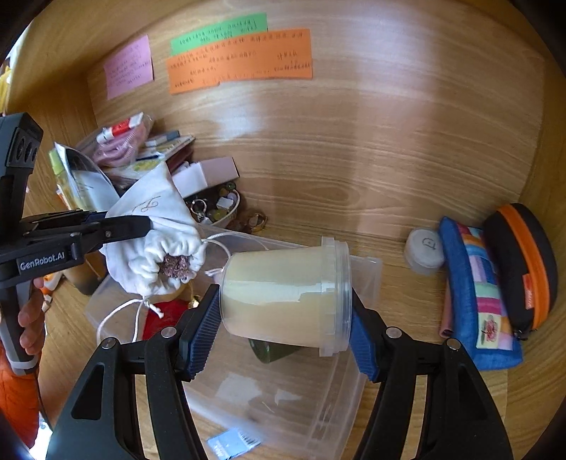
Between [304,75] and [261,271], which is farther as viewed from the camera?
[304,75]

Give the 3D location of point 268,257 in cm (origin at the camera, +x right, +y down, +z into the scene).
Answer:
(-0.6, 1.1, 11.2)

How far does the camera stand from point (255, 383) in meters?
0.17

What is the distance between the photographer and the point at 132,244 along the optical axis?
14.2 cm

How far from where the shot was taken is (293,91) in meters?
0.21

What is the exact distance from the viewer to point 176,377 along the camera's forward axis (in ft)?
0.18

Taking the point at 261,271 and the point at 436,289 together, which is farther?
the point at 436,289

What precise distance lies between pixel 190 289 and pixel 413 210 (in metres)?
0.31

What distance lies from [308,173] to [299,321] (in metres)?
0.22

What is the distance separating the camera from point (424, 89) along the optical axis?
155 mm

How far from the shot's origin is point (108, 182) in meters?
0.21

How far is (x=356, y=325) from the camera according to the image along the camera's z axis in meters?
0.08

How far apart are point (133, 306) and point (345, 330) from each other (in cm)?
27.7

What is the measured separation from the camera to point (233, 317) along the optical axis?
0.10m

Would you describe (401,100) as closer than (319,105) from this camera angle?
Yes

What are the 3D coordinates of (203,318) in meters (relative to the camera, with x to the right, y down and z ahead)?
(-0.032, 0.036, 0.084)

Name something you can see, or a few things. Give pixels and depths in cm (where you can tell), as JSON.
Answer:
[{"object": "patchwork pouch", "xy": [477, 293]}, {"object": "black-orange case", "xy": [520, 262]}, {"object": "round white lid", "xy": [424, 249], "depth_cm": 24.0}, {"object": "bin", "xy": [318, 417], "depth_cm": 14.2}]

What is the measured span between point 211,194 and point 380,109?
0.24 m
